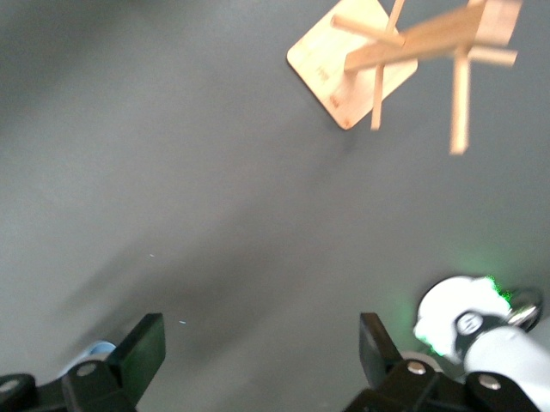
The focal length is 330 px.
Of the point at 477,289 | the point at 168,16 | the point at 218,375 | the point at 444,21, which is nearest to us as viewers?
the point at 444,21

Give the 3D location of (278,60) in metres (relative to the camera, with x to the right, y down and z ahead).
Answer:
(0.001, -0.235, 0.530)

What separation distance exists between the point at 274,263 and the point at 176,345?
10.67 inches

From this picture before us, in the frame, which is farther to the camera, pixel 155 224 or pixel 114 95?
pixel 155 224

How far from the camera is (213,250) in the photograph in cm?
62.3

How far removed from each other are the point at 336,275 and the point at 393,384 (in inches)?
22.71

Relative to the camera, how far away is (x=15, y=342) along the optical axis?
647mm

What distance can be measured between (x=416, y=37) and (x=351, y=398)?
2.513 feet

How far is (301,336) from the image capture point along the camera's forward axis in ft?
2.305

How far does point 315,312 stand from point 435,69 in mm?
503

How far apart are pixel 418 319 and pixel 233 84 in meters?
0.601

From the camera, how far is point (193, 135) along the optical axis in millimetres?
555

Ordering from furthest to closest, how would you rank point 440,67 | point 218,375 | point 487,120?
point 218,375 > point 487,120 > point 440,67

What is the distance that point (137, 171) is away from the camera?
1.853ft

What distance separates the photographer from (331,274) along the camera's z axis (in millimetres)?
661

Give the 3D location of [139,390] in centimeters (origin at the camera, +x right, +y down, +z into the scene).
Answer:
(-5.2, 6.9, 12.5)

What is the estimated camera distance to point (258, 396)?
0.743 meters

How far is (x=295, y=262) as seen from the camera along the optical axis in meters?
0.646

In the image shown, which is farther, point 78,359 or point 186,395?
point 186,395

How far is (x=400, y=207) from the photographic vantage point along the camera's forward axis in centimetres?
62.9

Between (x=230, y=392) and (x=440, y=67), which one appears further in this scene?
(x=230, y=392)

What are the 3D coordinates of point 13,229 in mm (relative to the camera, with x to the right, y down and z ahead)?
(-463, 39, 577)

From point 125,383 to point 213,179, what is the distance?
1.581 ft
